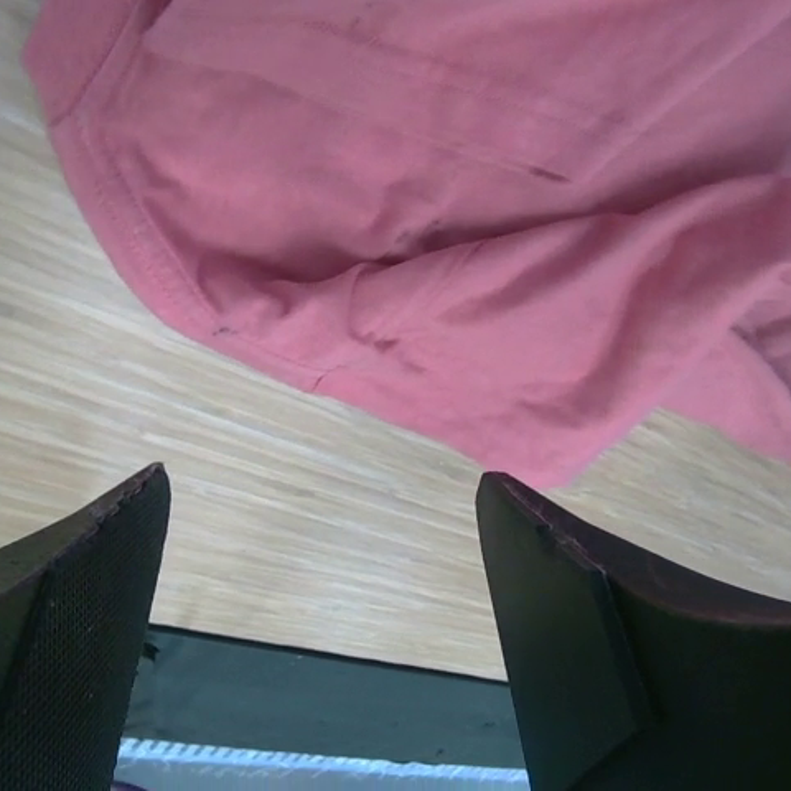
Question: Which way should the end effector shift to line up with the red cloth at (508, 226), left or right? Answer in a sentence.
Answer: Relative to the gripper, the red cloth at (508, 226) is on the right.

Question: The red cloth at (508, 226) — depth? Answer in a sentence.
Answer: Along the camera's viewing axis, the red cloth at (508, 226) is 241 mm out.

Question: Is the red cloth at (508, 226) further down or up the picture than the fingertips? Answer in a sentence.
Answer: In the picture, the red cloth at (508, 226) appears further up.

